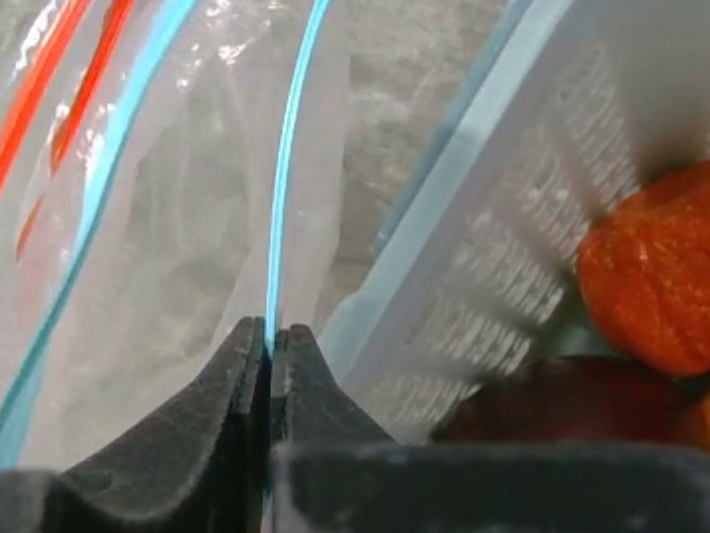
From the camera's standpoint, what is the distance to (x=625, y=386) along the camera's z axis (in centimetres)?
23.7

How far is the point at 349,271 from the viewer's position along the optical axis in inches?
13.52

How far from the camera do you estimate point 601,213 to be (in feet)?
0.876

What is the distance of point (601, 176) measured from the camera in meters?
0.241

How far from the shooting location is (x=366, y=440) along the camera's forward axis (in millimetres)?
88

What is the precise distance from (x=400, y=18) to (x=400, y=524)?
0.342 metres

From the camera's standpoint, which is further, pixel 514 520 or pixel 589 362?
pixel 589 362

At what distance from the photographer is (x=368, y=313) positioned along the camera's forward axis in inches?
6.36

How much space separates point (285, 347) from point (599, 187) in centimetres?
15.5

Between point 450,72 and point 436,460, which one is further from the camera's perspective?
point 450,72

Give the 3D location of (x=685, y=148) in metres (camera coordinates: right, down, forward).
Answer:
(0.106, -0.038, 0.258)

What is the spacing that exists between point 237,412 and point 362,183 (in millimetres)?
257

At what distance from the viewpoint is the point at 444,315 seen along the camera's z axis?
19.7cm

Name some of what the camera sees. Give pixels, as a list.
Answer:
- blue strip (291, 114)

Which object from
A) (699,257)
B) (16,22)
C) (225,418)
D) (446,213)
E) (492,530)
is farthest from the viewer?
(16,22)

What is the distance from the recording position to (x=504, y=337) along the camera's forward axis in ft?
0.849

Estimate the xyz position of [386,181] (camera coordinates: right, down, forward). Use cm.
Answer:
(1.3, -3.7, 34.4)
